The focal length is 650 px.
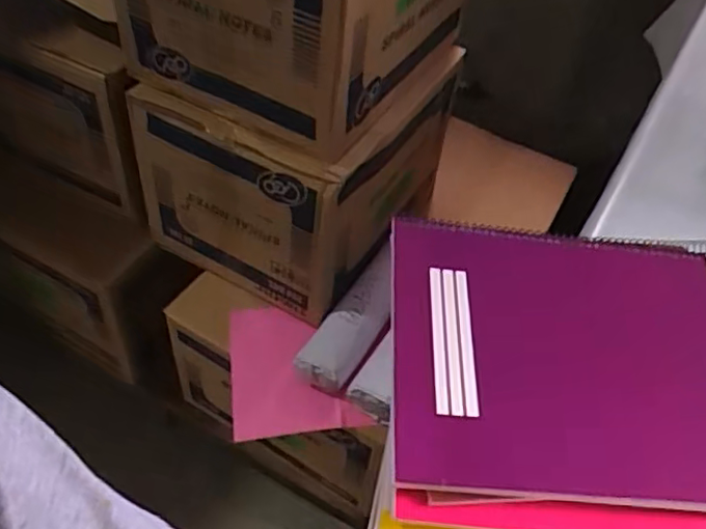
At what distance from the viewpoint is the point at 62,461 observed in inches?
10.82

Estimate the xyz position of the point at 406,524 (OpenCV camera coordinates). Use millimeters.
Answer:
(30, 147, 370)

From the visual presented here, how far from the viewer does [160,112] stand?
81.1cm

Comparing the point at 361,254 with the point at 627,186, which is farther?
the point at 361,254

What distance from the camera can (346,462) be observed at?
953 mm

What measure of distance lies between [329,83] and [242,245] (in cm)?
30.2

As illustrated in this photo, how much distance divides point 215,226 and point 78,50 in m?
0.282

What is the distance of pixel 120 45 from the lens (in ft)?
2.663

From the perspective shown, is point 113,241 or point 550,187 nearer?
point 113,241

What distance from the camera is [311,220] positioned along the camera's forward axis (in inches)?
31.86

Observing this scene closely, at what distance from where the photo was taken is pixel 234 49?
28.49 inches

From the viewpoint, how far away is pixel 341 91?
719 millimetres

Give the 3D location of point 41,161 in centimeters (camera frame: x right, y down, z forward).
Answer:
(-48.5, -16.0, 101.6)

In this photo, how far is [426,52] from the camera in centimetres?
90.9

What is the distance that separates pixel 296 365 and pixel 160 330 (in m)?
0.262

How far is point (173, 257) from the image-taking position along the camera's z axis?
3.251ft

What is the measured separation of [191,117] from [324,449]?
0.511 metres

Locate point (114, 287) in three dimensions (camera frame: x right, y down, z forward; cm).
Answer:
(-36.6, 3.6, 100.4)

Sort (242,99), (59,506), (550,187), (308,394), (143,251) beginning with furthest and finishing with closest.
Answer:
(550,187), (143,251), (308,394), (242,99), (59,506)

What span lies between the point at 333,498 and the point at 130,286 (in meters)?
0.469

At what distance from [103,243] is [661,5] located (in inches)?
45.10

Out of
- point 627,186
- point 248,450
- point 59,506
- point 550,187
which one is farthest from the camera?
point 550,187

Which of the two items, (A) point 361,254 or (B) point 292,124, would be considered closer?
(B) point 292,124
